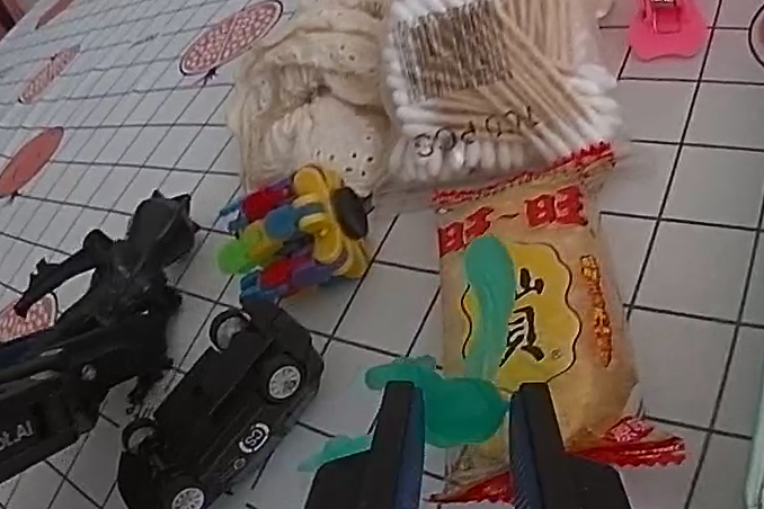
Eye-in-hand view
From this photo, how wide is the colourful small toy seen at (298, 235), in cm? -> 3.3 cm
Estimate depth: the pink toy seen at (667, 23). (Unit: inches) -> 8.9 in
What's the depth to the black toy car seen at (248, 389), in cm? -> 18.2 cm
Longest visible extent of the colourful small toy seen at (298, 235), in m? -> 0.047 m
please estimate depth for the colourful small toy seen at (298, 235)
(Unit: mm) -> 198 mm
